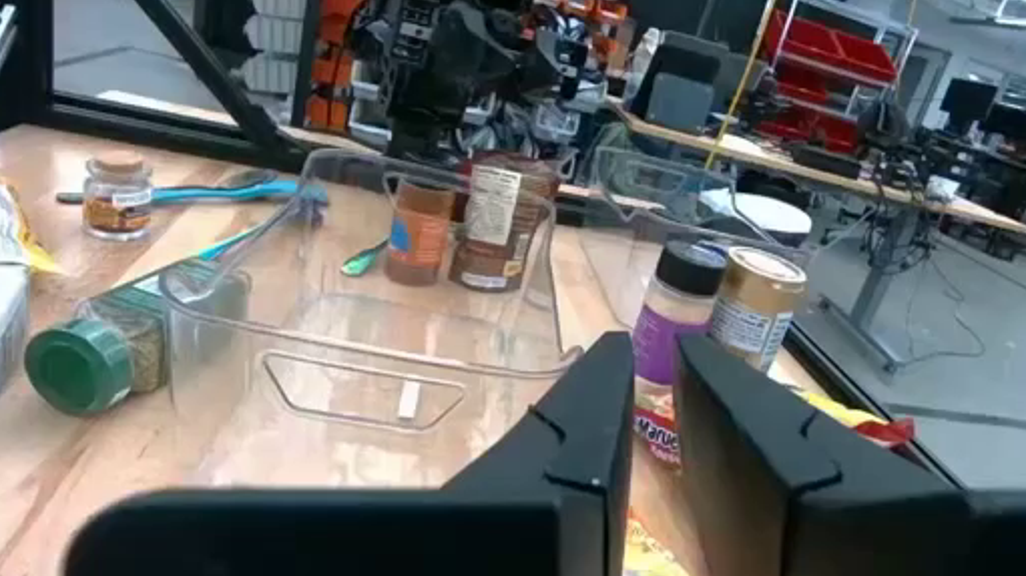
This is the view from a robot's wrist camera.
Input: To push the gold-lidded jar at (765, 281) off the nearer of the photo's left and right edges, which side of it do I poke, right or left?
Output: left
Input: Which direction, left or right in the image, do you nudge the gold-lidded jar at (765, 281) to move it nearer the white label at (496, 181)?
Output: left
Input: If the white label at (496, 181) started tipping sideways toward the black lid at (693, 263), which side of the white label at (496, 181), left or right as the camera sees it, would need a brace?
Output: right
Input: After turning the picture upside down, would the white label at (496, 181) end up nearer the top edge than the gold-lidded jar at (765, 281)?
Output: no
